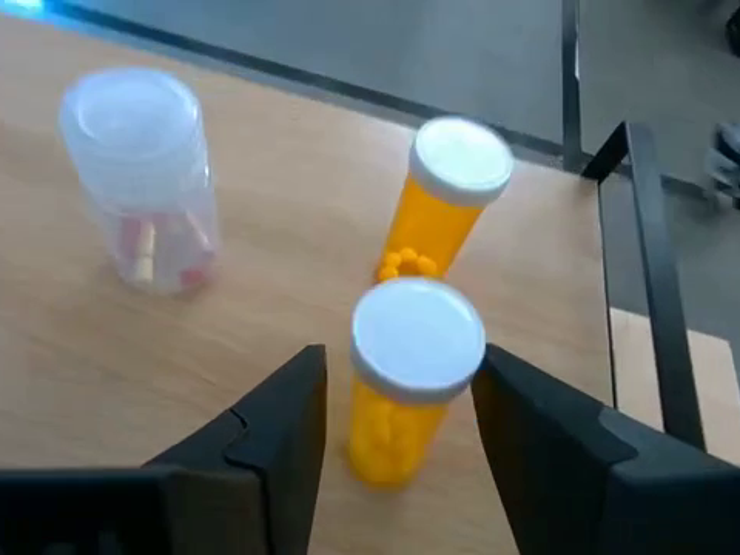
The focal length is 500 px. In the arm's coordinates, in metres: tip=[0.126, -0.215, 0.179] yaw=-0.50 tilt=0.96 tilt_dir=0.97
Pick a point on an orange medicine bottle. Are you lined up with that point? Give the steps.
Orange medicine bottle: pixel (387, 424)
Where the gripper would land if it went straight down: (408, 362)
Offset right in the picture ≈ -0.004 m
Offset up in the picture ≈ -0.013 m
Picture right, in the arm's axes = (cos(yaw), sin(yaw)) = (cos(-0.50), sin(-0.50)) = (0.878, -0.479)
Picture up, in the arm's axes = (-sin(yaw), cos(yaw)) = (0.479, 0.878)
Move = offset right × picture right + offset up × picture up = -0.004 × (0.878, -0.479) + (-0.013) × (0.479, 0.878) = (-0.010, -0.009) m
New position = tip + move = (0.126, -0.215) + (-0.010, -0.009) = (0.116, -0.224) m
Distance to move = √((-0.010)² + (-0.009)²) = 0.013 m
Lined up (within 0.02 m)? 0.013 < 0.02, so yes
